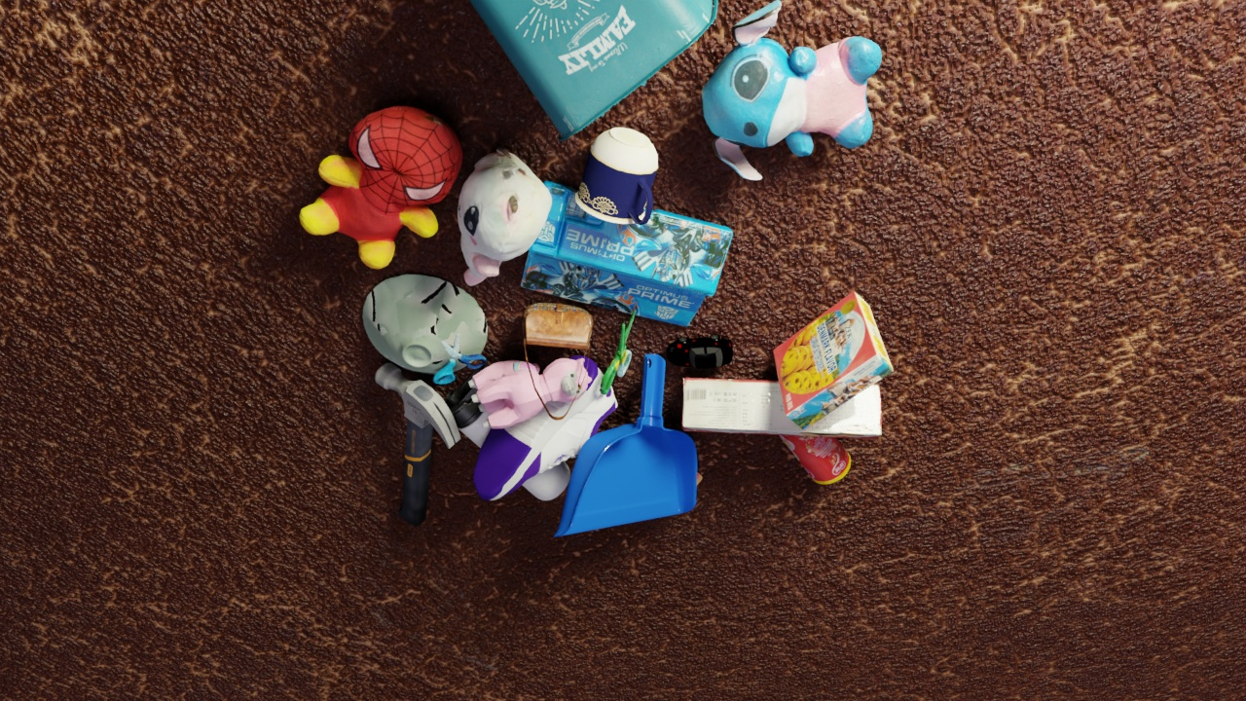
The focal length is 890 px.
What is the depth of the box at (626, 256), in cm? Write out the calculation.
Edges: (534, 241), (717, 288)
Real size across the view ≈ 24.1 cm
Size in pixels = √((717 − 534)² + (288 − 241)²) = 189 px
Depth = focal length × real size ÷ size in pixels = 890 × 24.1 ÷ 189 = 113.5 cm
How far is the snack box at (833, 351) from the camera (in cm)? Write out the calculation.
Edges: (780, 391), (877, 328)
Real size across the view ≈ 15.2 cm
Size in pixels = √((877 − 780)² + (391 − 328)²) = 116 px
Depth = focal length × real size ÷ size in pixels = 890 × 15.2 ÷ 116 = 116.6 cm
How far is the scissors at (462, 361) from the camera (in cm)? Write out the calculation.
Edges: (435, 384), (480, 352)
Real size across the view ≈ 7.4 cm
Size in pixels = √((480 − 435)² + (384 − 352)²) = 55 px
Depth = focal length × real size ÷ size in pixels = 890 × 7.4 ÷ 55 = 119.7 cm
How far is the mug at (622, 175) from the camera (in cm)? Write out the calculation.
Edges: (617, 127), (617, 224)
Real size across the view ≈ 11.3 cm
Size in pixels = 224 − 127 = 97 px
Depth = focal length × real size ÷ size in pixels = 890 × 11.3 ÷ 97 = 103.7 cm
